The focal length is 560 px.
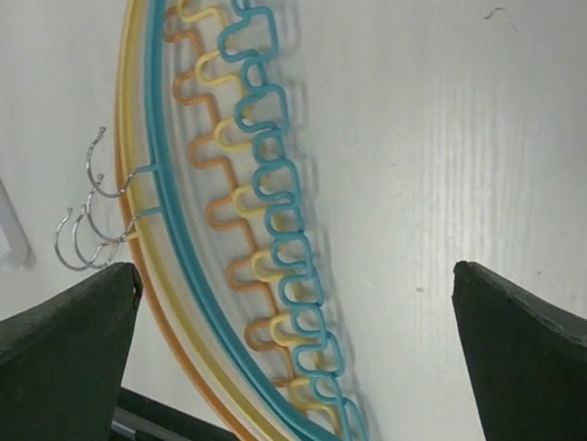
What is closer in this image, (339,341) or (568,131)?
(568,131)

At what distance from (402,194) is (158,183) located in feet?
0.611

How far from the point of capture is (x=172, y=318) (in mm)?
454

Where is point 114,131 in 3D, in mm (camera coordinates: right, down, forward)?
(-145, -72, 451)

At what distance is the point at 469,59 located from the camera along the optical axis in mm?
290

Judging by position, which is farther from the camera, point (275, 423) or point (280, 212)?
point (275, 423)

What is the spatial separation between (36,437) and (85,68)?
435 millimetres

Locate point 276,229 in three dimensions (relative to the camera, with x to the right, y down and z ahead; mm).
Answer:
(-11, 6, 383)

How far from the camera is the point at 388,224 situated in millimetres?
335

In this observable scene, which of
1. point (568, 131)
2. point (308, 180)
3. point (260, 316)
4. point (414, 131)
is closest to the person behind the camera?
point (568, 131)

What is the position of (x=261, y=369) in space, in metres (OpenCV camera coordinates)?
(-0.023, 0.107, 0.402)

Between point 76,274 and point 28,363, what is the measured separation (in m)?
0.478

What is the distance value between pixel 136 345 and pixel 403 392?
26.1cm

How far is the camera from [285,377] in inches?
15.98

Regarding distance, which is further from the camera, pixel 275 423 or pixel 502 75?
pixel 275 423

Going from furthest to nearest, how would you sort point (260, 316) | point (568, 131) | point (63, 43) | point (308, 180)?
point (63, 43)
point (260, 316)
point (308, 180)
point (568, 131)

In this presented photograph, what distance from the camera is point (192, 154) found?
0.414 meters

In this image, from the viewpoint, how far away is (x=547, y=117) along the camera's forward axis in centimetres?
27.4

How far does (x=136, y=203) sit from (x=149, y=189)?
0.052 feet

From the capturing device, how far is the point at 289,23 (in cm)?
34.6

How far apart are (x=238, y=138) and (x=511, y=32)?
0.189 m

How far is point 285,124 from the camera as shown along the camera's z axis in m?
0.360

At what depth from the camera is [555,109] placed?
27.1cm
